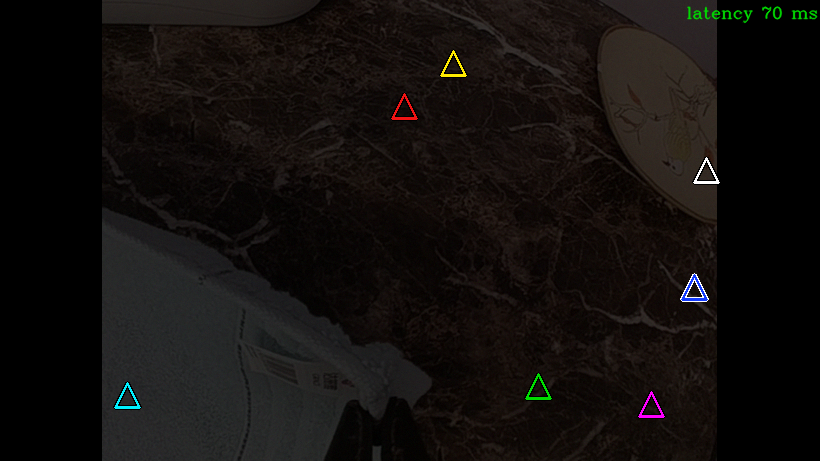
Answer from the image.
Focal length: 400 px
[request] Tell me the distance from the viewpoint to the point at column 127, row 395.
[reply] ~172 mm
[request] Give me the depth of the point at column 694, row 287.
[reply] ~276 mm
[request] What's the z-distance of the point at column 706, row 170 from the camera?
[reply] ~304 mm
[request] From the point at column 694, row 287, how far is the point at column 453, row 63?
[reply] ~265 mm
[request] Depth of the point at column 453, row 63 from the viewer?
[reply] ~281 mm
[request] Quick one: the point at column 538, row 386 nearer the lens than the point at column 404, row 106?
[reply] yes
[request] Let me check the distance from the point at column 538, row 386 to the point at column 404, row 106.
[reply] ~198 mm
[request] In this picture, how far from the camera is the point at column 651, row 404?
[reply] ~239 mm
